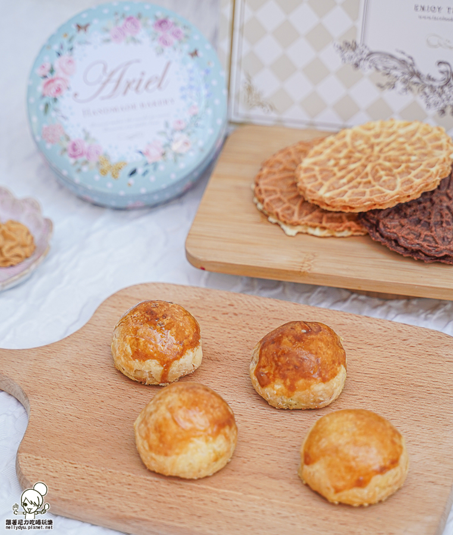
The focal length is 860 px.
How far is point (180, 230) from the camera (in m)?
0.69
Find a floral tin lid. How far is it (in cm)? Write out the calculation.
Position in the image: (127, 103)
Edges: (115, 2), (140, 205)
Size in pixels = √((140 − 115)² + (205 − 2)²) = 205 px
Real size ≈ 16.2 cm
Distance = focal length × real size ÷ size in pixels = 860 × 16.2 ÷ 205 = 68.0 cm
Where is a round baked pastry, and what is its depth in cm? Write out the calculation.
Position in the image: (353, 458)
Edges: (301, 453), (408, 462)
Size in pixels = √((408 − 301)² + (462 − 453)²) = 107 px
Real size ≈ 5.7 cm
Distance = focal length × real size ÷ size in pixels = 860 × 5.7 ÷ 107 = 45.8 cm
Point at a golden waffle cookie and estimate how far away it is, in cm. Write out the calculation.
Position in the image: (293, 203)
Edges: (263, 164), (334, 235)
Size in pixels = √((334 − 263)² + (235 − 164)²) = 100 px
Real size ≈ 7.3 cm
Distance = focal length × real size ÷ size in pixels = 860 × 7.3 ÷ 100 = 62.8 cm
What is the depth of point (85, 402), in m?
0.51
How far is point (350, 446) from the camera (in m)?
0.45
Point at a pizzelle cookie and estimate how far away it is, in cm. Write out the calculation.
Position in the image: (375, 165)
Edges: (297, 183), (452, 148)
Size in pixels = √((452 − 297)² + (183 − 148)²) = 159 px
Real size ≈ 11.2 cm
Distance = focal length × real size ÷ size in pixels = 860 × 11.2 ÷ 159 = 60.6 cm
